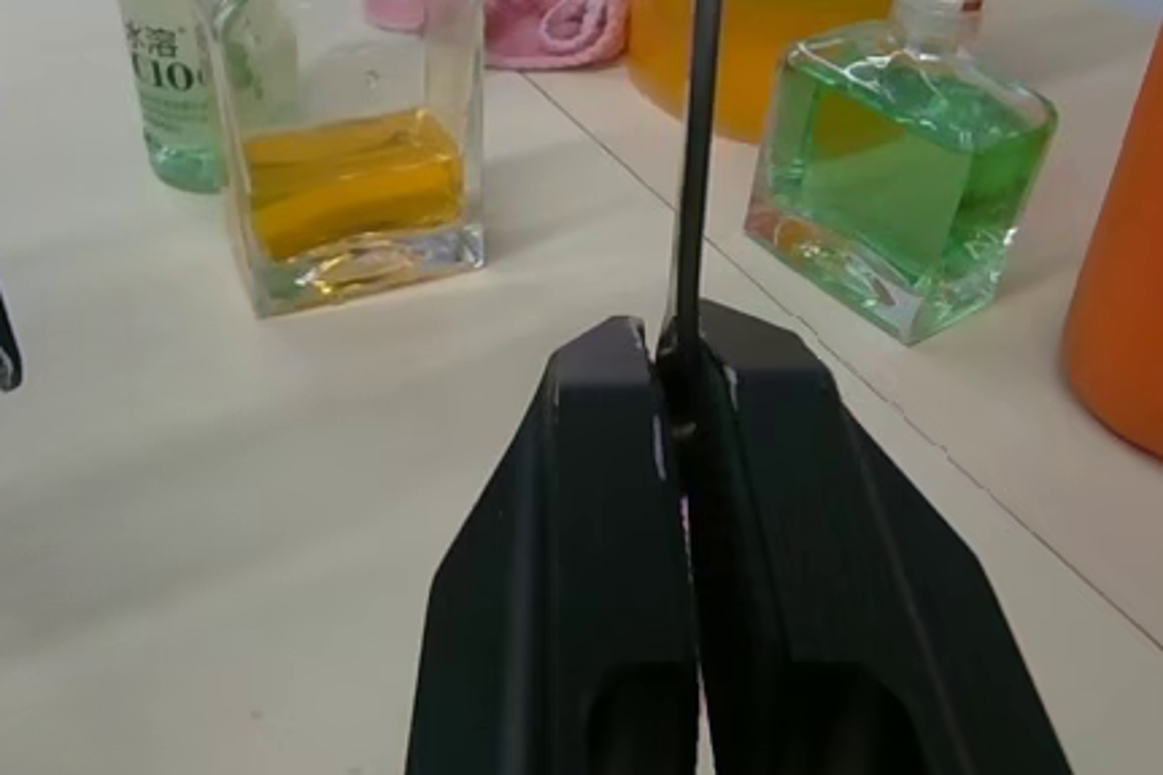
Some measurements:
object length the yellow liquid near (333, 184) (millimeters): 75
